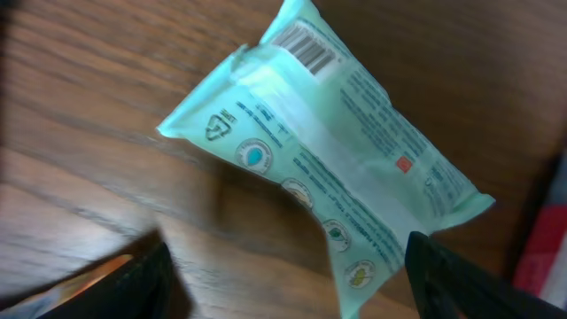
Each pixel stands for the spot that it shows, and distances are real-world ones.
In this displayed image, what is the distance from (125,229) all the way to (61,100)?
62 mm

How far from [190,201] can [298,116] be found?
6.5 centimetres

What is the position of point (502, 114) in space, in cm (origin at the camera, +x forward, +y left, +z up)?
(15.8, -12.3, 2.4)

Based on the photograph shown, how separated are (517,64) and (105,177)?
0.726 ft

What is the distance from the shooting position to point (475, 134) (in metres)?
0.155

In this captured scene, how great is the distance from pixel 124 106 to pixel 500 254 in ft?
0.684

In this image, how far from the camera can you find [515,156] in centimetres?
16.0

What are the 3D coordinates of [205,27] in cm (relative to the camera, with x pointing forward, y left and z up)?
(13.1, 3.4, 6.0)

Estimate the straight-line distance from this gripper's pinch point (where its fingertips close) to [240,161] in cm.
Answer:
3.6

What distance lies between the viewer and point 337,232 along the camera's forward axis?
9.8 cm

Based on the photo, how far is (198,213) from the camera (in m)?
0.131

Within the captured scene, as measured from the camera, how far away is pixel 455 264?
7.9cm

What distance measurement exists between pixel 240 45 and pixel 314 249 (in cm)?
10.3

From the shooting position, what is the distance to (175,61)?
0.129m

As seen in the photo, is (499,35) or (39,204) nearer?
(39,204)

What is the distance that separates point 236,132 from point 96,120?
0.069m

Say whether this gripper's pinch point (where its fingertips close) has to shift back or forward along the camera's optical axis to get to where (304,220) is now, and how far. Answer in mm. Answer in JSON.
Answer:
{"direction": "forward", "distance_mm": 45}

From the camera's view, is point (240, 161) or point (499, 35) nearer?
point (240, 161)

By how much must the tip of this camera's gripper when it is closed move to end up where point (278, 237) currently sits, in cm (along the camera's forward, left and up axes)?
(4.3, 0.1, -0.3)

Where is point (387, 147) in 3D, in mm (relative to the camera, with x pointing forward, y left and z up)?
(107, -40, 4)

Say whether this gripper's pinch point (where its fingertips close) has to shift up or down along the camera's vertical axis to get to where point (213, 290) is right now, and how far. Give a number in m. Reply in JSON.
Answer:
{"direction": "down", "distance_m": 0.026}

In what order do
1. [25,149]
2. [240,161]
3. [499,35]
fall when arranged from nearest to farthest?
[240,161]
[25,149]
[499,35]

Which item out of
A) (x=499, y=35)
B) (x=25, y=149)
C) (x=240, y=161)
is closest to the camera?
(x=240, y=161)

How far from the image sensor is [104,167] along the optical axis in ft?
0.407

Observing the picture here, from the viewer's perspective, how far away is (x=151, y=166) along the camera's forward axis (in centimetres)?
12.7

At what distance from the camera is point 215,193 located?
0.434 feet
